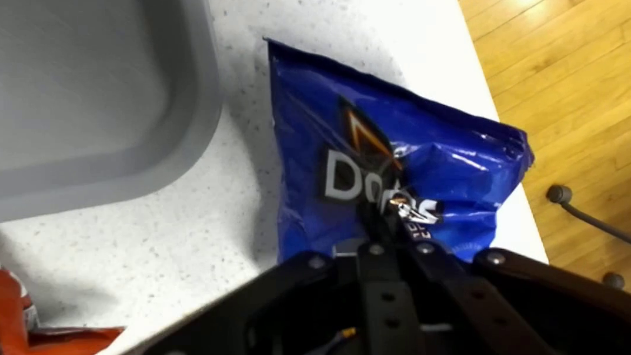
Operator: How far apart, point to point, are the surface at (134, 206) and the surface at (221, 216)? Report lengths in m. No need to be exact. Just the number.
Robot: 0.04
Operator: How far apart, point to point, are the surface at (257, 173) and the surface at (522, 250)? Report lengths in m. No need to be exact. Just the number.
Robot: 0.18
Operator: How far apart, point to point, are the surface at (147, 321) and the surface at (192, 206)? Report lengths in m. No need to be exact. Just the number.
Robot: 0.08
